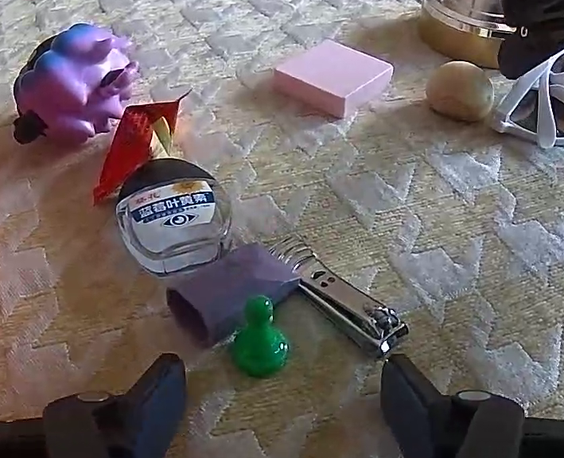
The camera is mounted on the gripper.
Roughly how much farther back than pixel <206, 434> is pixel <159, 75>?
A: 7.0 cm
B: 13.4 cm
B
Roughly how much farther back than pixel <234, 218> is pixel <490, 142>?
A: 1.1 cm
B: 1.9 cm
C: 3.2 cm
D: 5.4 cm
C
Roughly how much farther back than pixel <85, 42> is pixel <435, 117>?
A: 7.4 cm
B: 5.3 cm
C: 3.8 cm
C
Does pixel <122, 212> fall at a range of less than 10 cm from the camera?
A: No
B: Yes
A
